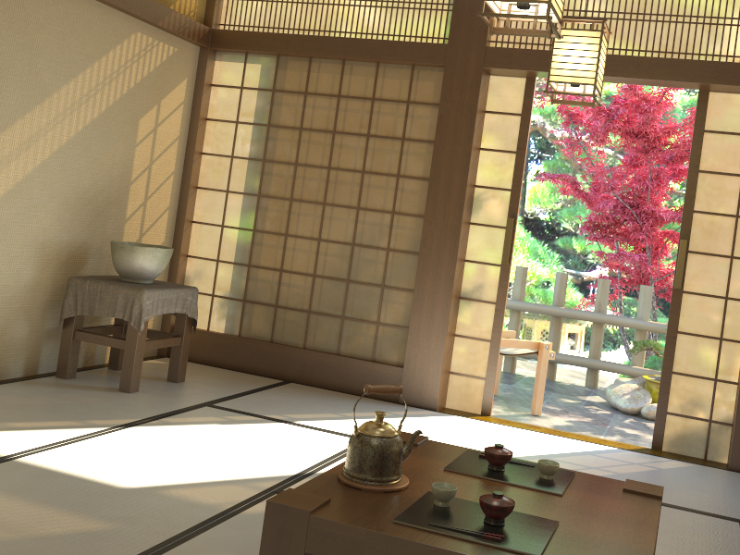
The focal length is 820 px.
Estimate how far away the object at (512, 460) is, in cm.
292.1
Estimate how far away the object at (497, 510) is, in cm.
226.5
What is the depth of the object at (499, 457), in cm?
280.4
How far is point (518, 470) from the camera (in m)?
2.81
